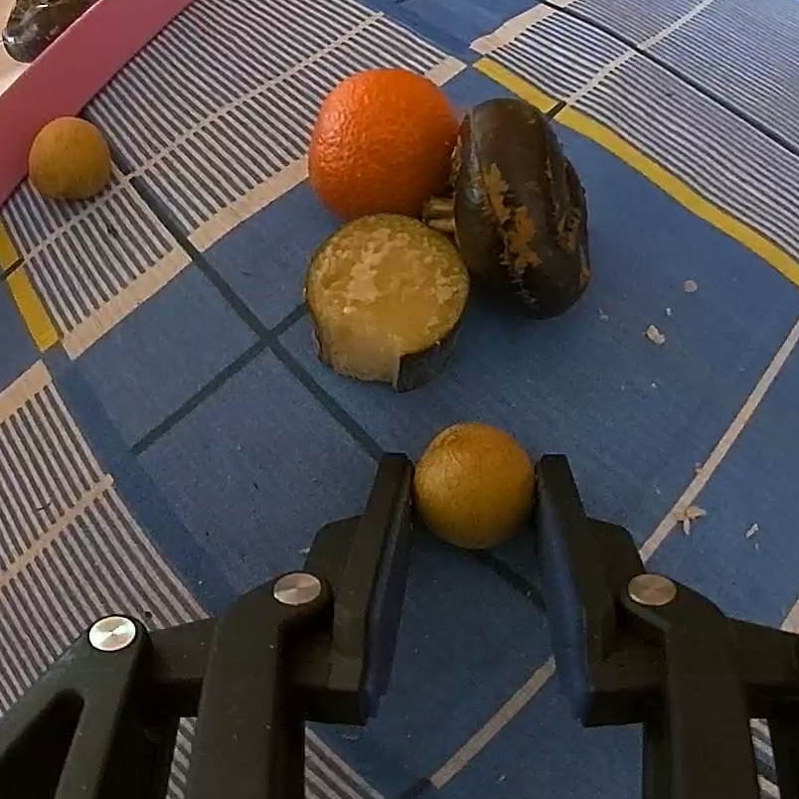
Any idea how wide the small brown round fruit at (473, 484) is? Give it in mm. Just the number.
23

how wide is the cut round slice, more than 13 millimetres? Return a boolean.
True

checking depth order, the cut round slice or the blue checked cloth nearer the camera?
cut round slice

How far is the dark oblong fruit at (523, 209) from where the picture was taken? Give it in mm. Just the number.
116

